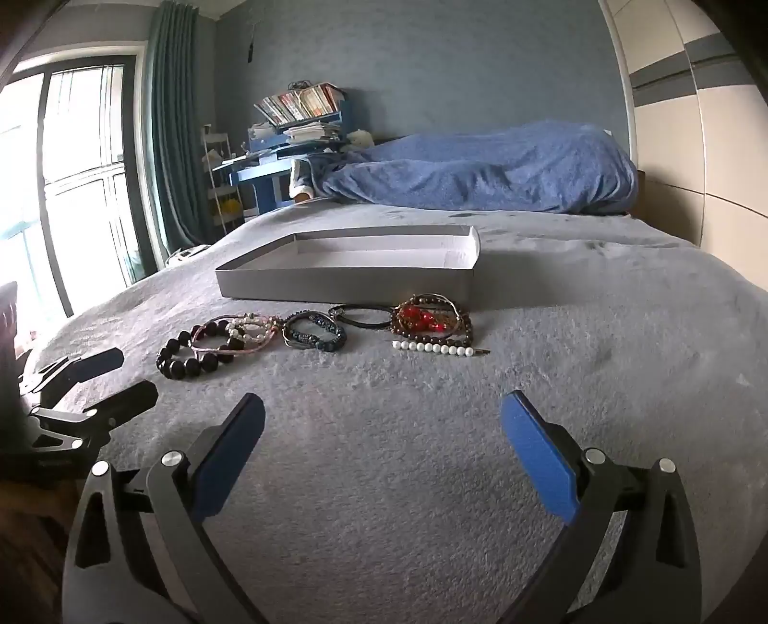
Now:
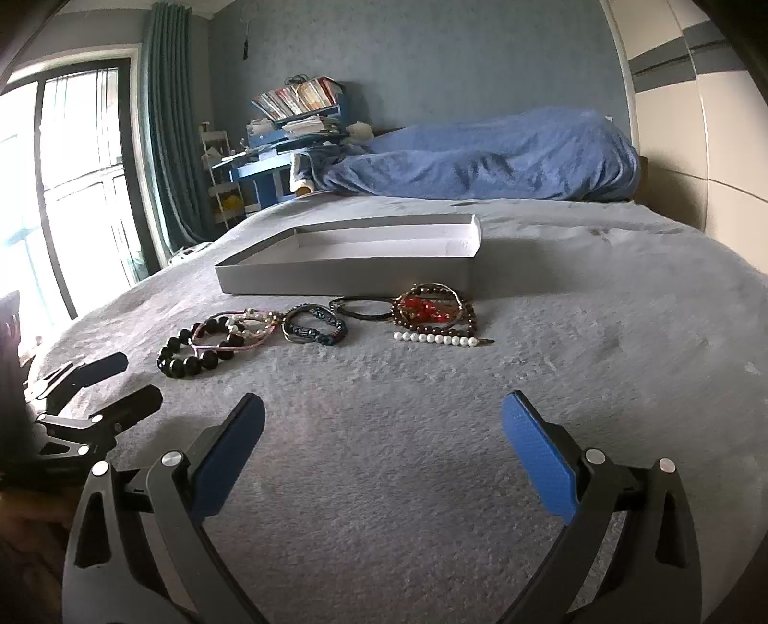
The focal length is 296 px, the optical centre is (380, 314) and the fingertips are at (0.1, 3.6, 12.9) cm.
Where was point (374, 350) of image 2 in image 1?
[373, 358]
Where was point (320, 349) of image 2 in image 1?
[321, 355]
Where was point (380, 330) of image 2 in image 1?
[379, 338]
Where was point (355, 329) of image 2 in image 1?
[354, 337]
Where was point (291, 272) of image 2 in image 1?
[291, 278]
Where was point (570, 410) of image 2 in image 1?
[563, 419]
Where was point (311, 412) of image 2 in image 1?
[312, 416]
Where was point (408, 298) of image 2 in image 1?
[407, 308]
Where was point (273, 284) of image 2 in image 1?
[273, 289]
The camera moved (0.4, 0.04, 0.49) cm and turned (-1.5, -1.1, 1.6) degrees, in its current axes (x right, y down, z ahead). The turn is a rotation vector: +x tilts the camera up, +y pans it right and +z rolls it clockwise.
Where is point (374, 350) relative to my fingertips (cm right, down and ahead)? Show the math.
Same point in image 1: (373, 358)
Lens distortion: small
Without the rotation = (373, 358) rotated by (1.5, 1.1, -1.6) degrees = (380, 350)
Shift in x = 380 - 374 = 6 px, too small to triangulate
Depth ~ 19.1 cm
Right of the camera = (x - centre x) * depth / focal length = (374 - 380) * 19.1 / 296 = -0.4 cm
Down from the camera = (y - centre y) * depth / focal length = (350 - 314) * 19.1 / 296 = 2.3 cm
From the fingertips = (right, down, depth) - fingertips = (-0.4, 2.3, 19.1) - (0.1, 3.6, 12.9) = (-0.5, -1.3, 6.2) cm
Between the fingers? no
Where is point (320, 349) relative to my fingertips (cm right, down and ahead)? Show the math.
Same point in image 1: (321, 355)
Lens distortion: small
Without the rotation = (321, 355) rotated by (1.5, 1.1, -1.6) degrees = (328, 349)
Shift in x = 328 - 320 = 8 px, too small to triangulate
Depth ~ 20.0 cm
Right of the camera = (x - centre x) * depth / focal length = (320 - 380) * 20.0 / 296 = -4.1 cm
Down from the camera = (y - centre y) * depth / focal length = (349 - 314) * 20.0 / 296 = 2.4 cm
From the fingertips = (right, down, depth) - fingertips = (-4.1, 2.4, 20.0) - (0.1, 3.6, 12.9) = (-4.2, -1.2, 7.1) cm
Between the fingers? no
